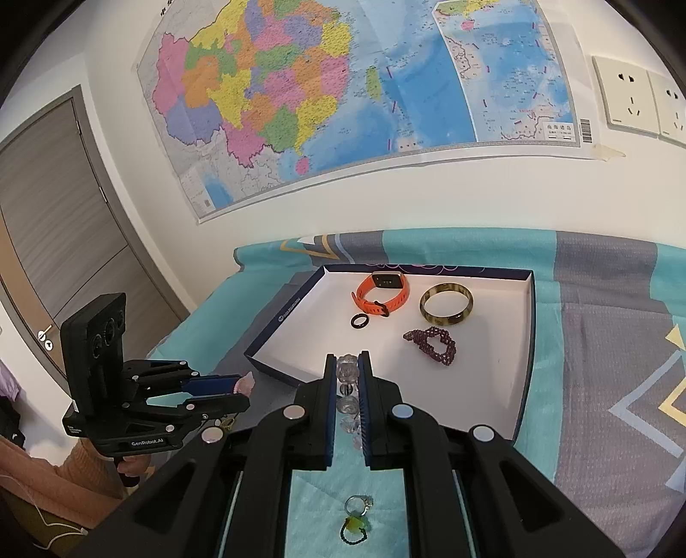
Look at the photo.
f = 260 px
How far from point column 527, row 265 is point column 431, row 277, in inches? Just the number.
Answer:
5.3
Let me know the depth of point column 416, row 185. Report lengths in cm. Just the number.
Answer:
32.8
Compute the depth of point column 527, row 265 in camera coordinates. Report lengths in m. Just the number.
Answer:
0.281
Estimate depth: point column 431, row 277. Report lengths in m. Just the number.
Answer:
0.308
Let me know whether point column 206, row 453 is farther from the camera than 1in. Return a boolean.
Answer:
True
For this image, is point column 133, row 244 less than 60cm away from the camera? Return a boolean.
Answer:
False
